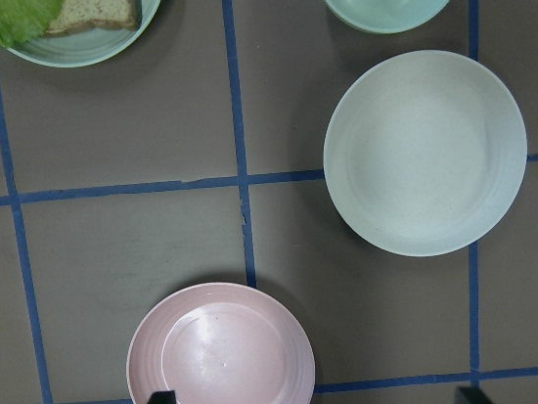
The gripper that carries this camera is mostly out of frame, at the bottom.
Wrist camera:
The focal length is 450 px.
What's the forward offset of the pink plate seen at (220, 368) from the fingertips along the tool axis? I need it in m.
0.339 meters
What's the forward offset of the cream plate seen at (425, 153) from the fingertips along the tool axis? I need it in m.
0.327 meters
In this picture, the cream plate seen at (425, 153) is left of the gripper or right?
right
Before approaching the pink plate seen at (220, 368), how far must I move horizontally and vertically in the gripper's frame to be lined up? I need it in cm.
left by 7.9 centimeters / down by 13.0 centimeters
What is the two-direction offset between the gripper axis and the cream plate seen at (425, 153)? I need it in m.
right by 0.138 meters / up by 0.108 meters
